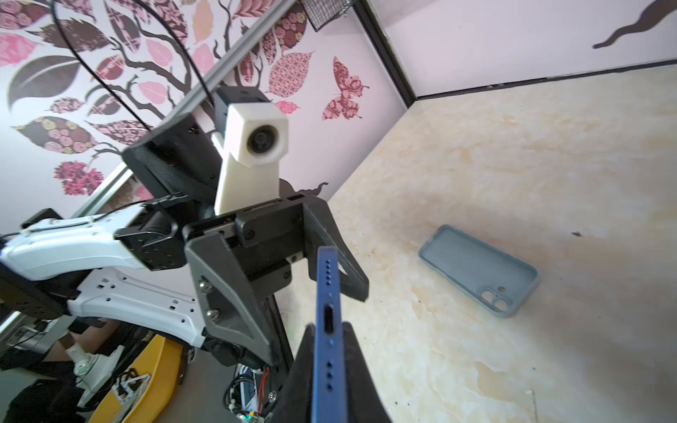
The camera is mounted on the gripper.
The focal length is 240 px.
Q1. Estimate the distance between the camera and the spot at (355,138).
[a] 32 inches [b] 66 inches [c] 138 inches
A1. a

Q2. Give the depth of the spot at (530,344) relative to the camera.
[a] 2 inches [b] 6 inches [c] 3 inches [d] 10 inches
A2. d

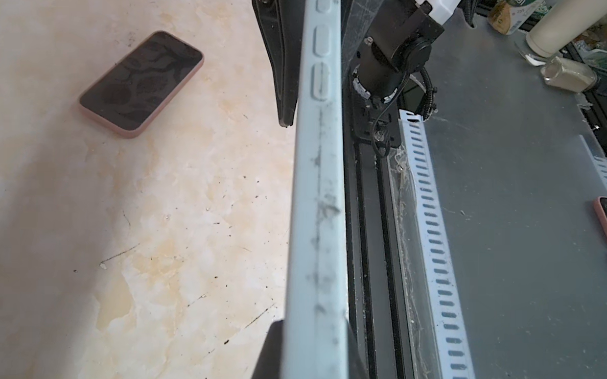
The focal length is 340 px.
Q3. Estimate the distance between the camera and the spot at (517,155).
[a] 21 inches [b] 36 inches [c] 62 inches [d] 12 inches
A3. a

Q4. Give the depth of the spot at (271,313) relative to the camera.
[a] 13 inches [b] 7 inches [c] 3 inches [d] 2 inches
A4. a

